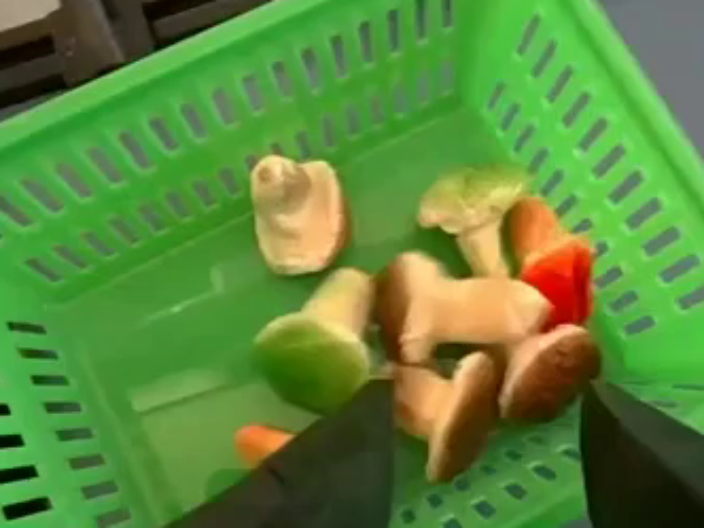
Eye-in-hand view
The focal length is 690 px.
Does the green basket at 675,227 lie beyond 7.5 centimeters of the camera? yes
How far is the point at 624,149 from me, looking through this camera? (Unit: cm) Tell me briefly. Somewhere near 14.2 centimeters.
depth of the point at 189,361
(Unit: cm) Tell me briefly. Depth: 18.1 centimeters.
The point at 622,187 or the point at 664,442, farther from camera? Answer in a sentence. The point at 622,187 is the farther one.
